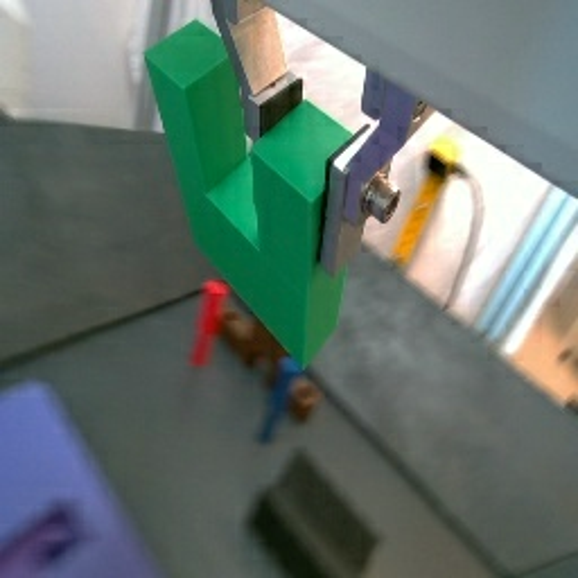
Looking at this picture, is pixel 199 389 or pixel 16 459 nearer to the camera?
pixel 16 459

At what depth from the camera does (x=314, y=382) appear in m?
0.581

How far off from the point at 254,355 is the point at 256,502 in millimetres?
200

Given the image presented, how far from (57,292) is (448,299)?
62.6 centimetres

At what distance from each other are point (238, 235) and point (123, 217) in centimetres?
39.3

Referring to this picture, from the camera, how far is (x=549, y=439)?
1.633 feet

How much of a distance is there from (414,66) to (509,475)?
22.17 inches

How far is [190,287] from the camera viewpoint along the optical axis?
60.0 cm

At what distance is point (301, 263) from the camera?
0.139 m

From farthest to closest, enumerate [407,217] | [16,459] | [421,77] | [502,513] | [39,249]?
1. [407,217]
2. [502,513]
3. [39,249]
4. [16,459]
5. [421,77]

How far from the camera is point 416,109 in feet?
0.300

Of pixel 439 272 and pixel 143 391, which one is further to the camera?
pixel 439 272

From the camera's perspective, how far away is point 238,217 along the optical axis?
0.574ft

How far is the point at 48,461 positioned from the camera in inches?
11.25

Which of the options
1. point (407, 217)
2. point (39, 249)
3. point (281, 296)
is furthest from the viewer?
point (407, 217)

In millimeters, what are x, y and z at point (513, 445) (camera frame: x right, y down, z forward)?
(332, 166, 503)

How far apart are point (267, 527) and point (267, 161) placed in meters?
0.317

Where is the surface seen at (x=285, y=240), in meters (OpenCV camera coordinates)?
(0.001, -0.015, 0.140)

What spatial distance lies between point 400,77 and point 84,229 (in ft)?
1.581

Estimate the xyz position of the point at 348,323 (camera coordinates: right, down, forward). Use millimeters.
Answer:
(112, 41, 599)

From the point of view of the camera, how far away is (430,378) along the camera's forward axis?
0.550 metres

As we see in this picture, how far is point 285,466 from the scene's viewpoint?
0.422m

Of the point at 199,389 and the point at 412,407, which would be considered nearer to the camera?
the point at 199,389
